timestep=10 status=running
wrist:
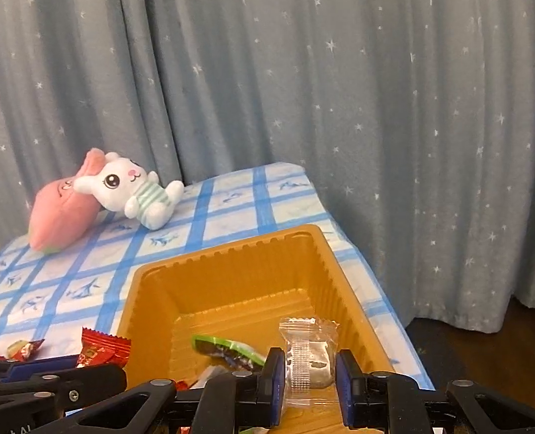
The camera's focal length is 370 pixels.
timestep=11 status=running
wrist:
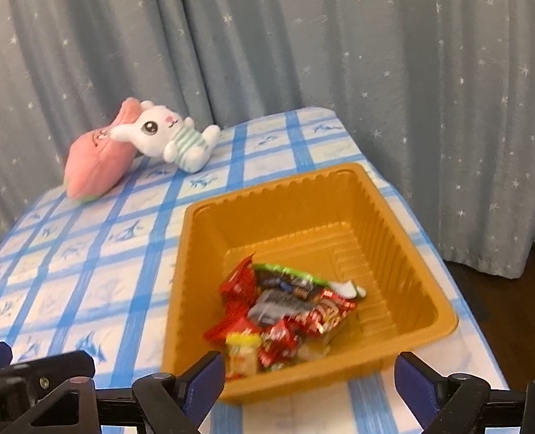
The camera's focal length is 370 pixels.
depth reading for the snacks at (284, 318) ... 28.2 centimetres
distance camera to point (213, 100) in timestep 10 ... 77.9 centimetres
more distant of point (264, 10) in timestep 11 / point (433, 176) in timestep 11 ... point (433, 176) in timestep 11
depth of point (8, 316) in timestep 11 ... 46.7 centimetres
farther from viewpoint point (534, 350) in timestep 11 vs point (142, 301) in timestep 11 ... point (534, 350) in timestep 11
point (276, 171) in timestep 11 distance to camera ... 58.6 centimetres
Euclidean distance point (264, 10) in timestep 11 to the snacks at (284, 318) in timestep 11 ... 75.0 centimetres
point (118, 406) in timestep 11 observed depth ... 7.7 centimetres
